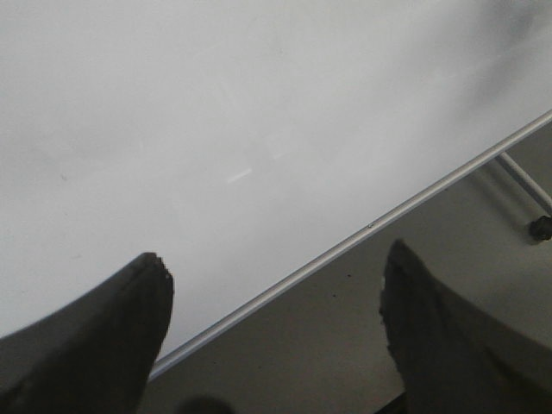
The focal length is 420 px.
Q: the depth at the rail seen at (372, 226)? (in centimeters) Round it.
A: about 49 cm
